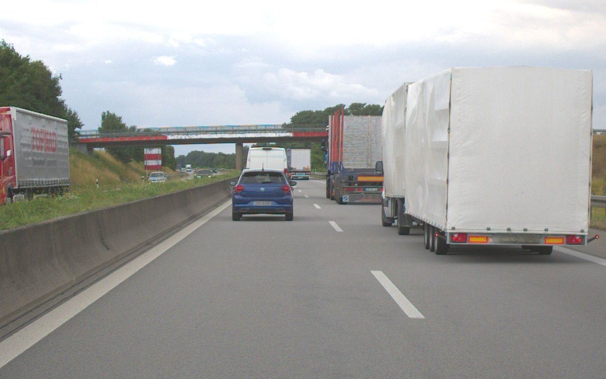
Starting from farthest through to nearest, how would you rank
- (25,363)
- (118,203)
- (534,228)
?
(118,203), (534,228), (25,363)

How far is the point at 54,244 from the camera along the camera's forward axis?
52.3ft

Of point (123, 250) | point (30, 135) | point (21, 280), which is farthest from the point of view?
point (30, 135)

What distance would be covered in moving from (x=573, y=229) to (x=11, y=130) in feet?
110

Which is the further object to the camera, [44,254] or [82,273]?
[82,273]

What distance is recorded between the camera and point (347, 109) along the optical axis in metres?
57.8

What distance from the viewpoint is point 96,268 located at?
58.9ft

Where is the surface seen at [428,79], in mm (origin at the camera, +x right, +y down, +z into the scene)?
(2515, -2192, 27043)

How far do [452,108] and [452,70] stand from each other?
60 centimetres

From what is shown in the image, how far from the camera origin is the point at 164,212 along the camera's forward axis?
29.2 metres

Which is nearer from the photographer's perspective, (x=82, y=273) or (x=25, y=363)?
(x=25, y=363)

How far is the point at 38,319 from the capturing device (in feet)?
42.8

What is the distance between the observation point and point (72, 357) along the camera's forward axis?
34.9ft

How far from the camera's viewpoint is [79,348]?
11148 millimetres

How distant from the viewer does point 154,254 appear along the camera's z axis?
885 inches

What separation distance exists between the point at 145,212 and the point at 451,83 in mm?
6966

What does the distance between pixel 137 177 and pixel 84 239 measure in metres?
12.9

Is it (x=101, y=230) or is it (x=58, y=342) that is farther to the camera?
(x=101, y=230)

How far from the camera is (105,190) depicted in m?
26.4

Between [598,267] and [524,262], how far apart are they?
147 cm

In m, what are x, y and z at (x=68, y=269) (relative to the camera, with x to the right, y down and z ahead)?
(-2.83, 0.95, 16.33)

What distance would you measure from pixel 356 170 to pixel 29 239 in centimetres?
3818

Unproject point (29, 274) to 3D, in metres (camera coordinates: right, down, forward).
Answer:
(-2.90, 0.89, 14.32)
